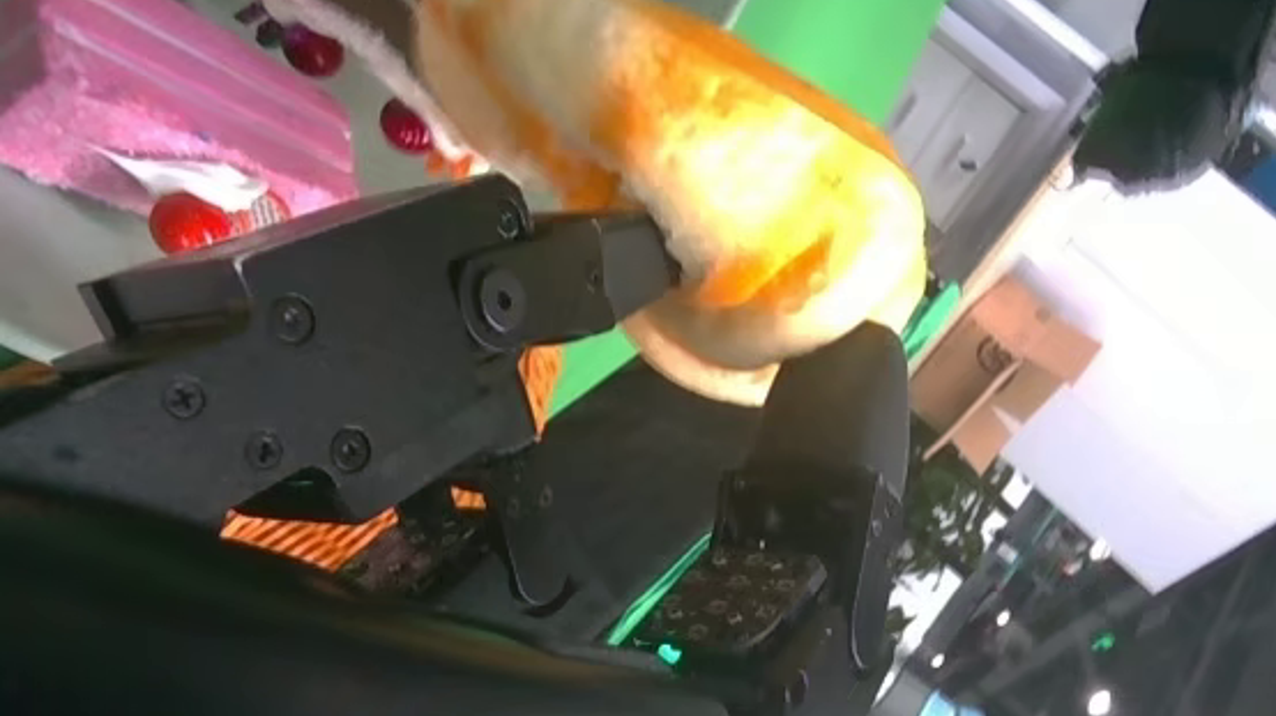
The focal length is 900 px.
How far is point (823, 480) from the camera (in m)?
0.153
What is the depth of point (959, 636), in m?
6.166
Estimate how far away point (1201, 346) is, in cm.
244.7
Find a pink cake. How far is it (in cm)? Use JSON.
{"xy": [139, 93], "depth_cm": 15.8}
